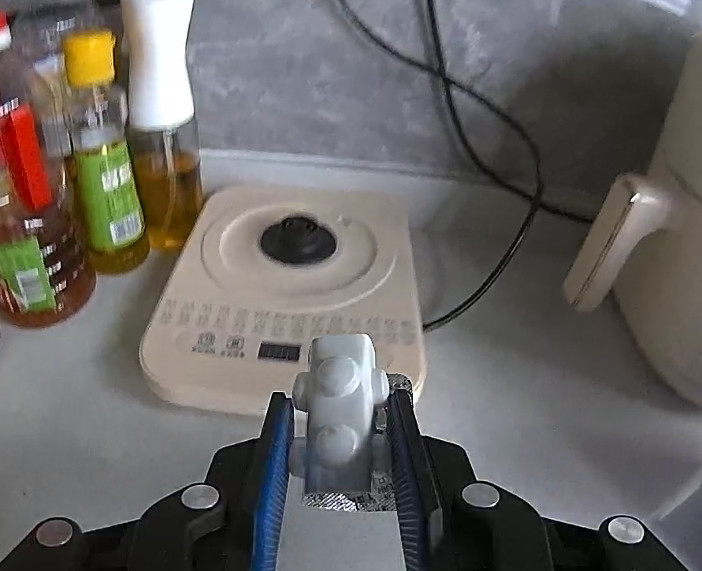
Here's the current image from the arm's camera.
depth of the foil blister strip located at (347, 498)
11.6 cm
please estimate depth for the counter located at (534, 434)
27.5 cm
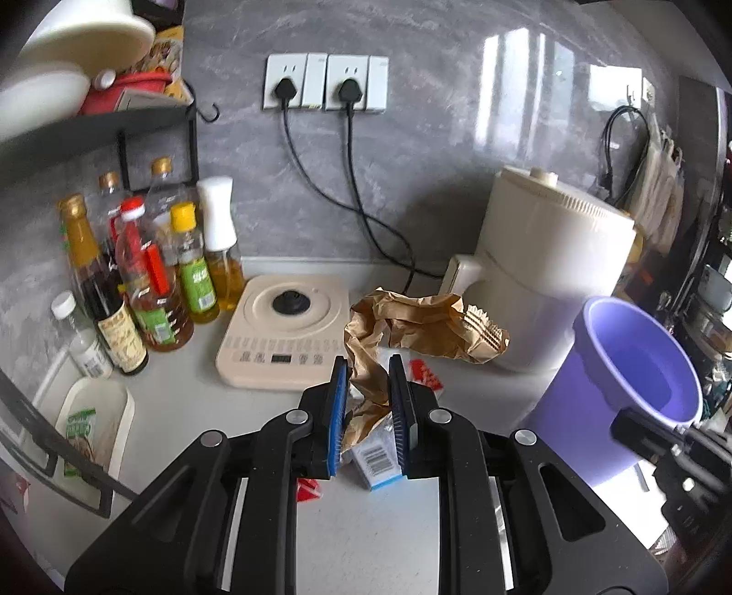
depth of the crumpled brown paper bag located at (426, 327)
12.6 cm
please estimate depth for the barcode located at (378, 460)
23.0 cm
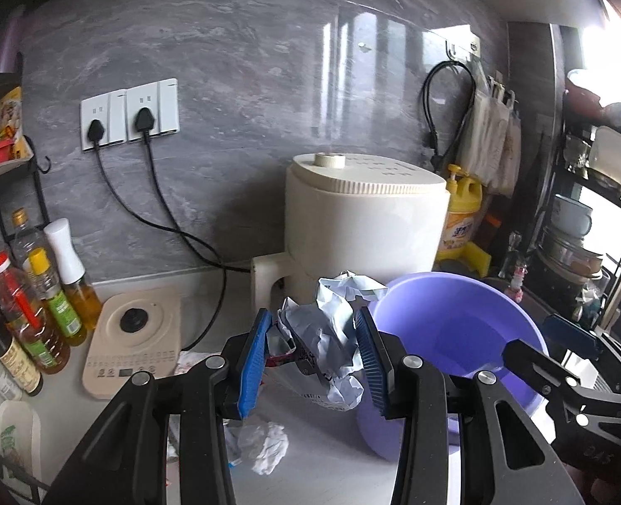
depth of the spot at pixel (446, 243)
55.3 cm
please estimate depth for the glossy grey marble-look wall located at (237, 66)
30.6 cm
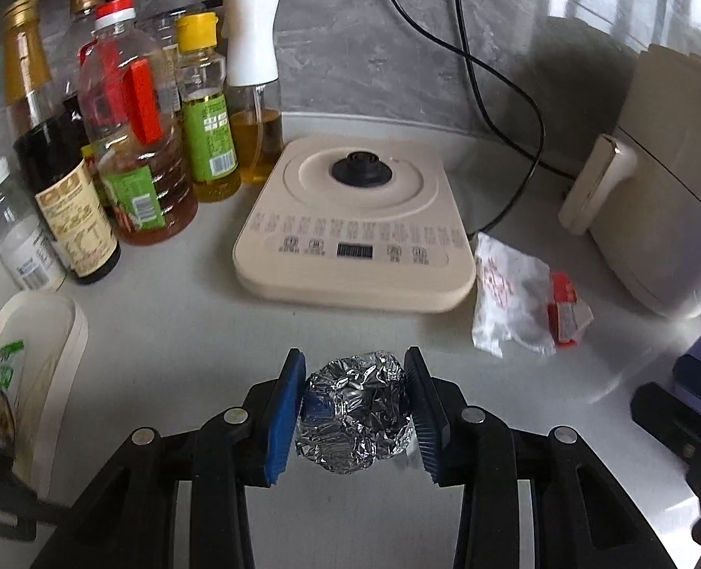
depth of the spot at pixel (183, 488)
11.5 cm
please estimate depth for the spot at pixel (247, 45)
21.1 cm
